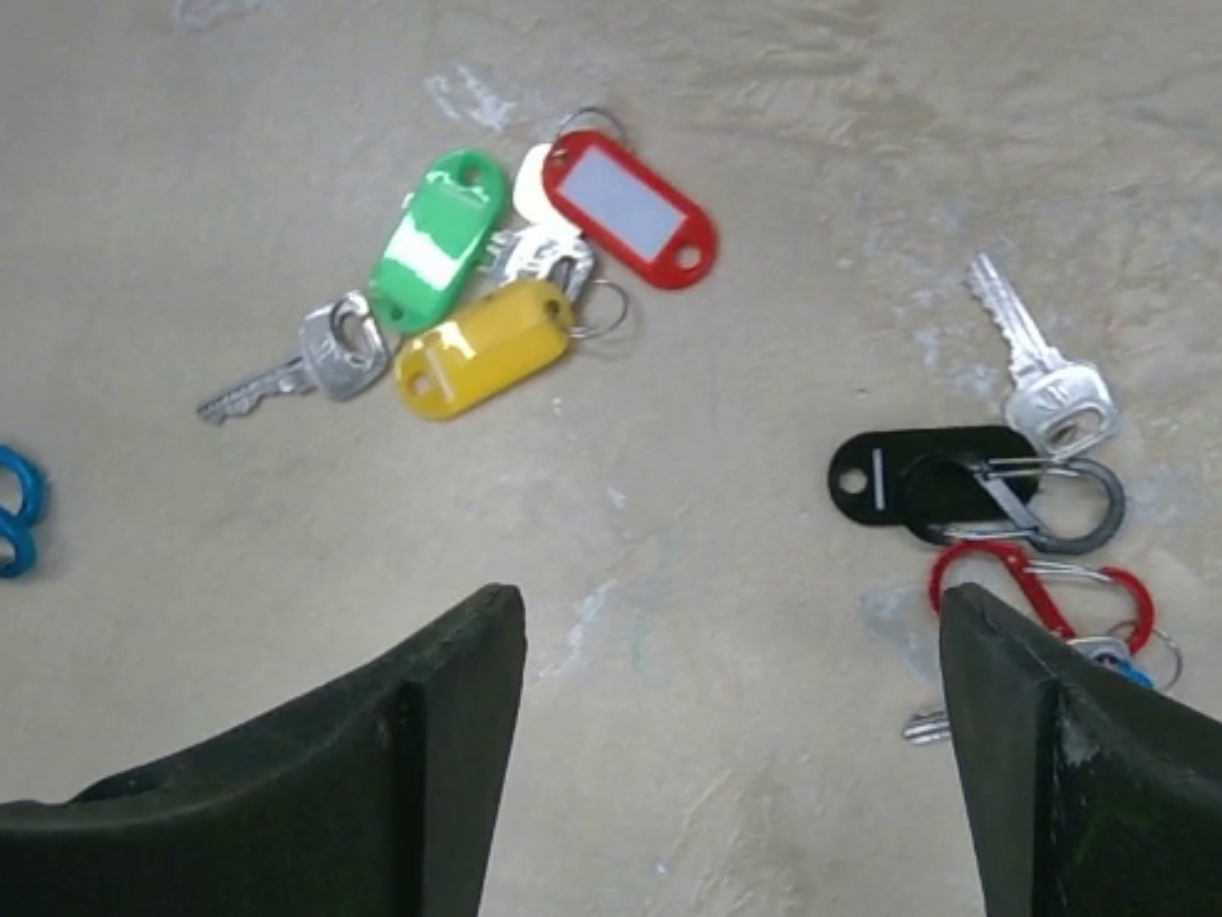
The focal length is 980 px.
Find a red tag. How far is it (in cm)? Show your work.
Location: (603, 189)
Edges: (550, 149), (707, 271)
Size in the image = sqrt((707 - 550)**2 + (271 - 149)**2) = 199 px
True size ~ 4.9 cm
Distance = focal length * true size / size in the image = 980 * 4.9 / 199 = 24.1 cm
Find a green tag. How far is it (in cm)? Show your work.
Location: (459, 201)
Edges: (395, 328), (482, 155)
Size in the image = sqrt((482 - 395)**2 + (328 - 155)**2) = 194 px
True size ~ 4.8 cm
Distance = focal length * true size / size in the image = 980 * 4.8 / 194 = 24.2 cm
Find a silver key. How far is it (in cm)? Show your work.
Location: (343, 353)
Edges: (202, 418), (380, 329)
Size in the image = sqrt((380 - 202)**2 + (418 - 329)**2) = 199 px
True size ~ 5.3 cm
Distance = focal length * true size / size in the image = 980 * 5.3 / 199 = 26.1 cm
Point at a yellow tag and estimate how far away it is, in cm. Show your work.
Location: (504, 338)
Edges: (399, 393), (569, 302)
Size in the image = sqrt((569 - 399)**2 + (393 - 302)**2) = 193 px
True size ~ 5.0 cm
Distance = focal length * true size / size in the image = 980 * 5.0 / 193 = 25.4 cm
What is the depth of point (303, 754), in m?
0.08
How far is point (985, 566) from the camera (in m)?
0.23
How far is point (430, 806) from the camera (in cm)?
10.4
